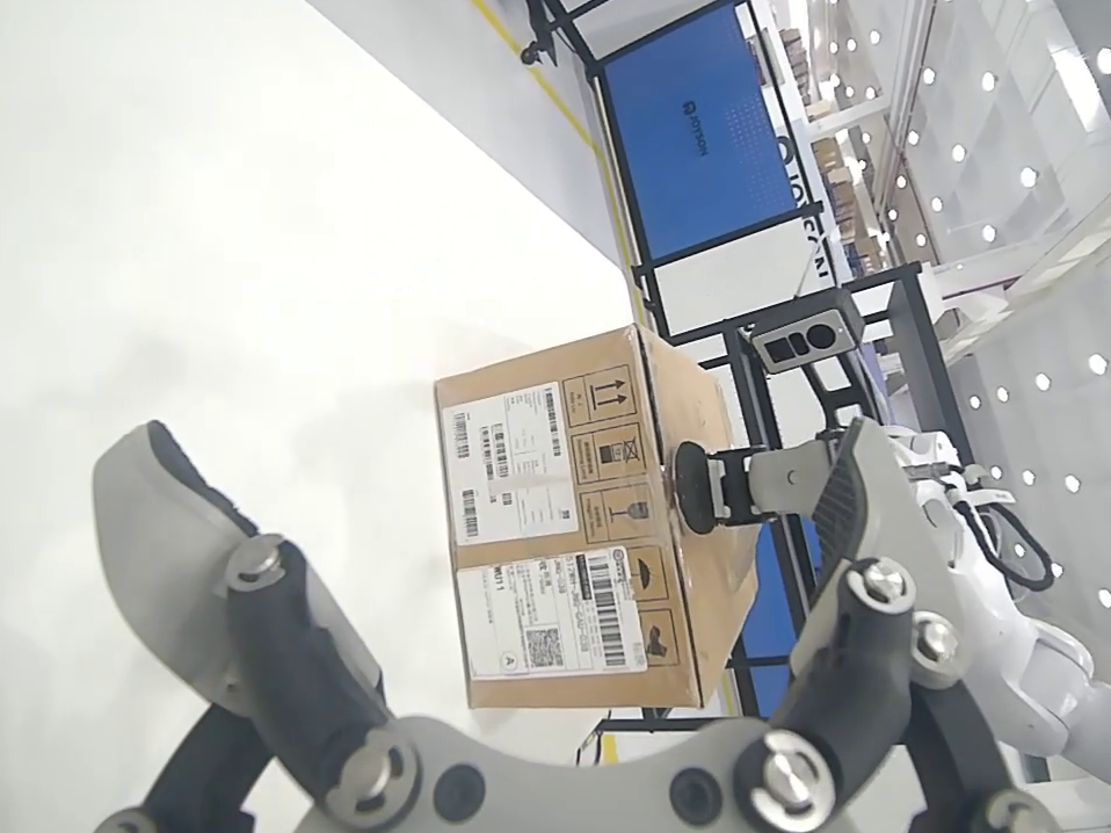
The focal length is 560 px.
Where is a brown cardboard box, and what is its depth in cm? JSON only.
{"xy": [590, 598], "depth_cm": 35.1}
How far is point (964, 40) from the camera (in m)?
4.431
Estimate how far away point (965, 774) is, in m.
0.070
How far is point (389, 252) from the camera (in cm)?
40.3
